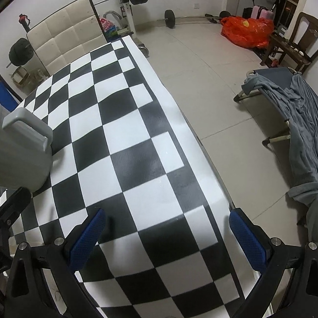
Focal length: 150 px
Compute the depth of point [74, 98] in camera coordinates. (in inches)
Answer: Approx. 7.2in
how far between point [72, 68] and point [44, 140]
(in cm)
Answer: Approx. 16.8cm
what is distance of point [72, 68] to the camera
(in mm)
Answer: Approx. 212mm
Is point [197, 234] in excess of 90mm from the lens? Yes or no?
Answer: Yes
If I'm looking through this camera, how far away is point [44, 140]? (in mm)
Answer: Approx. 137mm
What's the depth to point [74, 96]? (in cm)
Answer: Approx. 18.3cm
